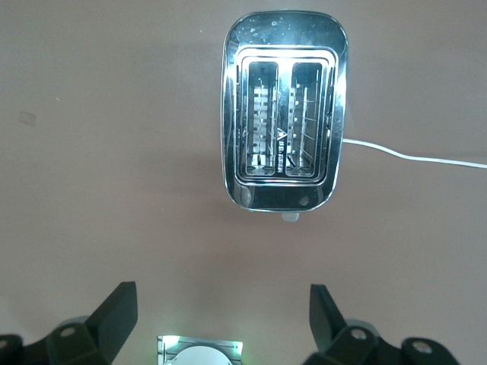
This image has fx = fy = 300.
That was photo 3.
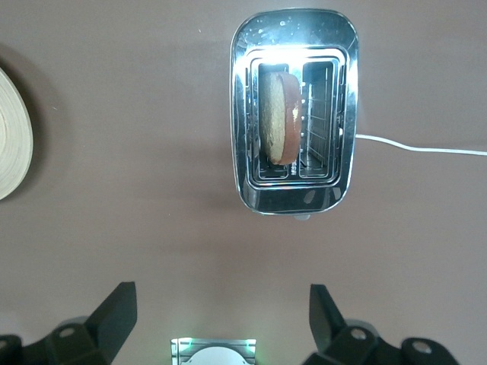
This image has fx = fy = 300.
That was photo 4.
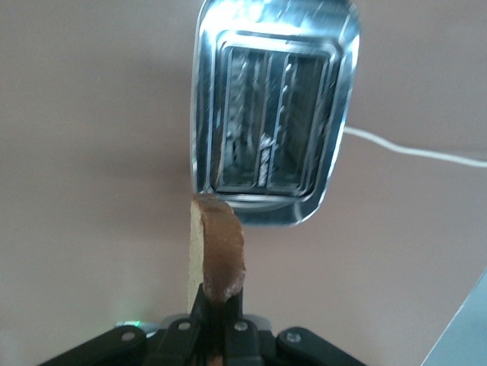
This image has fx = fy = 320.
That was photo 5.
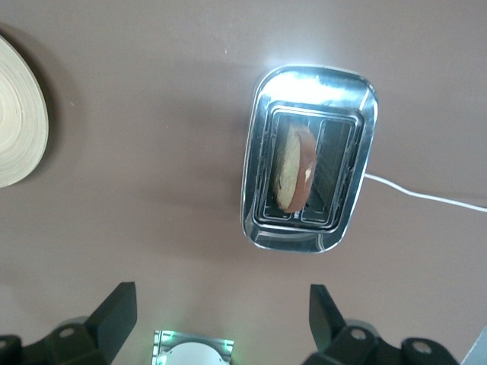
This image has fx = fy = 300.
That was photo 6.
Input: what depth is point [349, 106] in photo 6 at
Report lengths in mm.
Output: From where the picture was taken, point [349, 106] in photo 6 is about 346mm away.
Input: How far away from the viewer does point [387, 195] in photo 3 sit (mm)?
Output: The camera sees point [387, 195] in photo 3 at a depth of 574mm.
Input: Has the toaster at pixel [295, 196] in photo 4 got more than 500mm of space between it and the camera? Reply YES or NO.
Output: NO
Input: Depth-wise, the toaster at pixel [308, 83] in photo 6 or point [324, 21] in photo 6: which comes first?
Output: Of the toaster at pixel [308, 83] in photo 6 and point [324, 21] in photo 6, nearest the camera position is the toaster at pixel [308, 83] in photo 6.
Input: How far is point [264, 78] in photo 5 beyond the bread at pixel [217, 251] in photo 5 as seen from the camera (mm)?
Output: The distance from the camera to point [264, 78] in photo 5 exceeds that to the bread at pixel [217, 251] in photo 5 by 163mm.
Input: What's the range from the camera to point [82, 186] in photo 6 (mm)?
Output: The camera's distance to point [82, 186] in photo 6 comes out to 588mm.
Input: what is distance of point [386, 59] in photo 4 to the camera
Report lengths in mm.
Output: The camera's distance to point [386, 59] in photo 4 comes out to 508mm.
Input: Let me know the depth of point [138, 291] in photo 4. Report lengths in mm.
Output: The picture puts point [138, 291] in photo 4 at a depth of 637mm.
